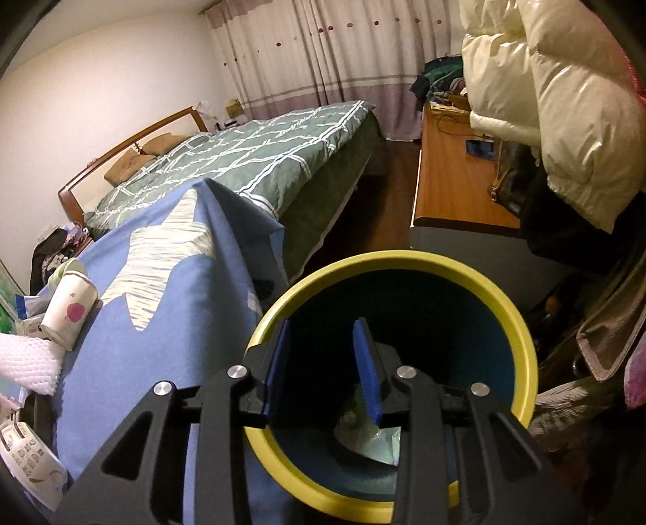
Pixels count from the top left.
**Question:** Find which of the surface at column 164, row 335 and the surface at column 240, row 142 lies farther from the camera.
**Answer:** the surface at column 240, row 142

**Question:** how far between the surface at column 427, row 162 and the surface at column 393, row 94
**Answer:** about 2125 mm

**Question:** How far away from the viewer does the surface at column 519, row 199 sit?
**Answer:** about 387 mm

**Question:** From the camera's point of view, is the surface at column 427, row 162 more than 1600 mm away?
**Answer:** nope

**Question:** Compute the depth of the surface at column 393, row 94 in camera coordinates.
**Answer:** about 2108 mm

**Question:** The surface at column 172, row 355 or the surface at column 210, row 331, which one's closer?
**Answer:** the surface at column 172, row 355

